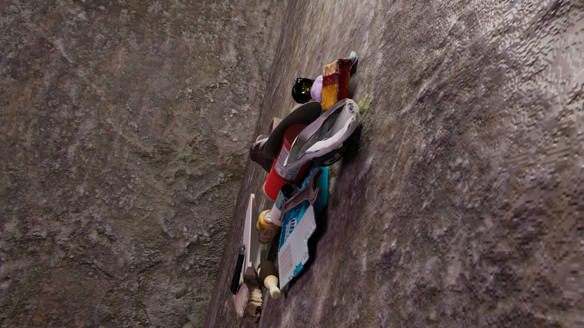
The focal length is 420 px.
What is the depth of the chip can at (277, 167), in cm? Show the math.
Edges: (304, 124), (272, 202)
Real span across the view ≈ 20.0 cm
Span in pixels = √((304 − 272)² + (202 − 124)²) = 84 px
Depth = focal length × real span ÷ span in pixels = 420 × 20.0 ÷ 84 = 100.0 cm
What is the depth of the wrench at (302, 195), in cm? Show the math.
Edges: (323, 171), (280, 216)
Real span across the view ≈ 12.2 cm
Span in pixels = √((323 − 280)² + (216 − 171)²) = 62 px
Depth = focal length × real span ÷ span in pixels = 420 × 12.2 ÷ 62 = 82.6 cm
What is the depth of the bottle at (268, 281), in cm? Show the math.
Edges: (265, 260), (273, 298)
Real span across the view ≈ 8.8 cm
Span in pixels = √((273 − 265)² + (298 − 260)²) = 39 px
Depth = focal length × real span ÷ span in pixels = 420 × 8.8 ÷ 39 = 94.8 cm
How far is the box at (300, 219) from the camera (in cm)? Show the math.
Edges: (318, 166), (280, 288)
Real span across the view ≈ 25.2 cm
Span in pixels = √((318 − 280)² + (288 − 166)²) = 128 px
Depth = focal length × real span ÷ span in pixels = 420 × 25.2 ÷ 128 = 82.7 cm
